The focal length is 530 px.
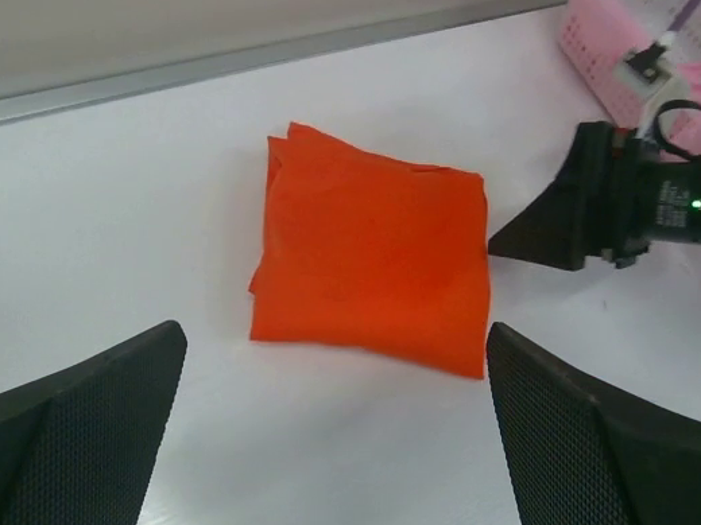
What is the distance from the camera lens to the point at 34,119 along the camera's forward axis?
1.477ft

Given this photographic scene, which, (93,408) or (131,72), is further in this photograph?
(131,72)

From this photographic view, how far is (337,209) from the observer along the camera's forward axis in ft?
1.397

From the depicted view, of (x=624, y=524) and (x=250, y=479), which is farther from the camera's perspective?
(x=250, y=479)

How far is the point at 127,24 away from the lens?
1.483ft

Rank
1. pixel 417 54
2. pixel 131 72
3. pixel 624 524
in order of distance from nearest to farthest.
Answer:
pixel 624 524 < pixel 131 72 < pixel 417 54

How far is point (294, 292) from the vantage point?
391mm

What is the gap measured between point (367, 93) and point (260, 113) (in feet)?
0.380

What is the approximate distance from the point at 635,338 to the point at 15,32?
23.69 inches

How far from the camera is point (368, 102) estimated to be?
0.545 m

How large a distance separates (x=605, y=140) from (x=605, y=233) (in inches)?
2.59

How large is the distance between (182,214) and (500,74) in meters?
0.394

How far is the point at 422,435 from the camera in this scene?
421 millimetres

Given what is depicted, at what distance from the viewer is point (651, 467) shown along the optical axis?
0.066 m

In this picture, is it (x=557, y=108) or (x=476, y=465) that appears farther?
(x=557, y=108)

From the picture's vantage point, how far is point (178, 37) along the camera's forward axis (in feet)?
1.605

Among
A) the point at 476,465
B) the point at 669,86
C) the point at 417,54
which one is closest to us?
the point at 669,86

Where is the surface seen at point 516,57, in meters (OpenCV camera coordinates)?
(0.197, -0.243, 0.627)

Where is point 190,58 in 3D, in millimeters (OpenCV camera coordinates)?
(-154, -197, 514)

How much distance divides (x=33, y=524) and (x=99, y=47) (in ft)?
1.562

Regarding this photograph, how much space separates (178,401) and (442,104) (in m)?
0.397

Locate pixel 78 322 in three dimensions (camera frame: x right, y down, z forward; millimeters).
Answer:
(-203, 45, 394)

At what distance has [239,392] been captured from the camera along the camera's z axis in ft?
1.315
